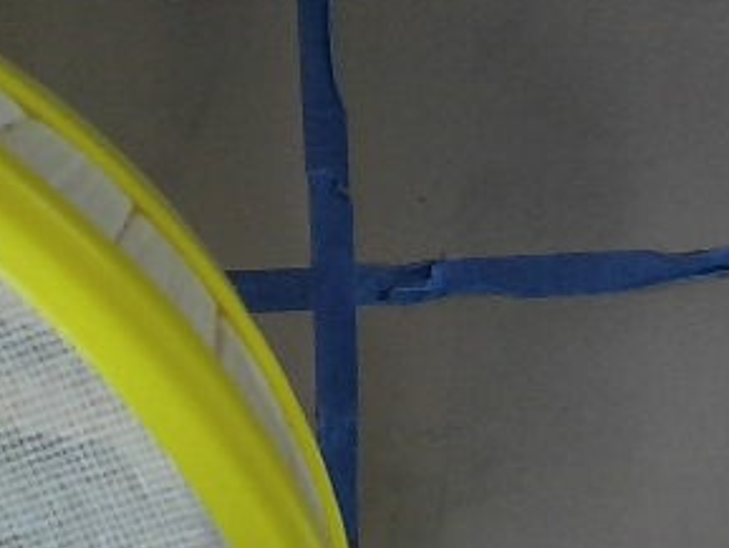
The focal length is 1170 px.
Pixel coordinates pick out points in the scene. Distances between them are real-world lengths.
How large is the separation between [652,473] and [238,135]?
0.129m

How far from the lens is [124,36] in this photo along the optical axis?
0.258 metres

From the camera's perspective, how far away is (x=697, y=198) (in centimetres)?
27.9

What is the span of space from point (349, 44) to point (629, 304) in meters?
0.089

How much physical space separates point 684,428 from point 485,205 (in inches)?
2.92

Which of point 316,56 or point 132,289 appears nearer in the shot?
point 132,289

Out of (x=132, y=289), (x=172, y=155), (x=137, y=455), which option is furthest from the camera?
(x=172, y=155)

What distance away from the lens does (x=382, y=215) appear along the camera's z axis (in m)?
0.270

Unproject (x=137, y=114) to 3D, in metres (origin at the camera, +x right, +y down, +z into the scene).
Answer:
(-0.051, -0.035, 0.260)

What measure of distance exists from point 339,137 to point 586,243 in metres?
0.063

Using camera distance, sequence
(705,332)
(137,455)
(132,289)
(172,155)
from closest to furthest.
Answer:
(132,289) → (137,455) → (172,155) → (705,332)

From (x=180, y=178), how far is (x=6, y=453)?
0.121 m

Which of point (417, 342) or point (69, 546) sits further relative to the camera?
point (417, 342)

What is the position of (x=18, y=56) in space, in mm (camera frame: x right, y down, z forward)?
(-76, -47, 255)

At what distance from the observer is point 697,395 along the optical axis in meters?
0.286

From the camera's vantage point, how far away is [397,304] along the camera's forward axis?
10.78 inches

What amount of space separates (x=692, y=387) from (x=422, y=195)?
81mm

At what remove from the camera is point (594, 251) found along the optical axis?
0.912 ft

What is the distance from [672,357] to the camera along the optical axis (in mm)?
284

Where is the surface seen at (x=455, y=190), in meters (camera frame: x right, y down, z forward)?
(0.021, -0.019, 0.272)

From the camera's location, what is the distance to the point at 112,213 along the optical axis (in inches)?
4.92

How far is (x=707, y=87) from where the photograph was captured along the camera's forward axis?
0.276 meters
